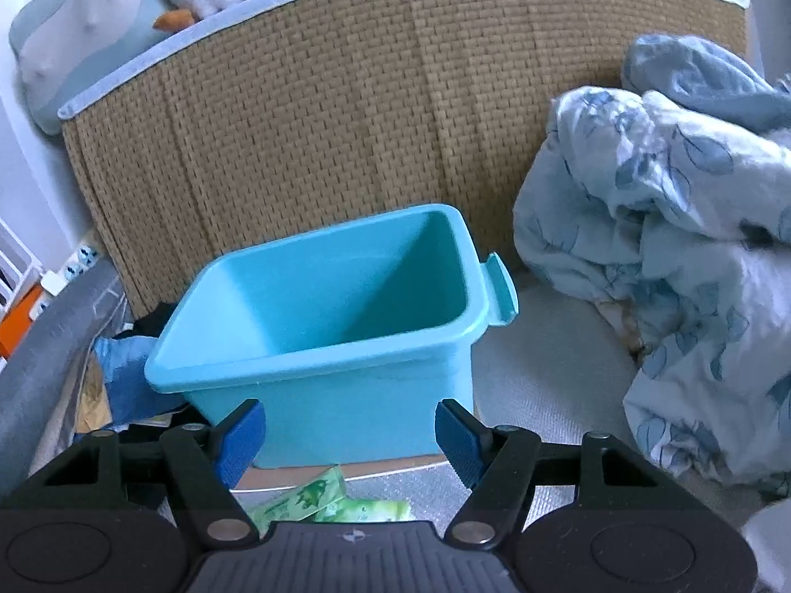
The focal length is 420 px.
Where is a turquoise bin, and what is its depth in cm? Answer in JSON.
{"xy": [328, 329], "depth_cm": 44.6}
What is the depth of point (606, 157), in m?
0.26
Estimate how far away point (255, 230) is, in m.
0.55
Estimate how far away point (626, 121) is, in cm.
24.8
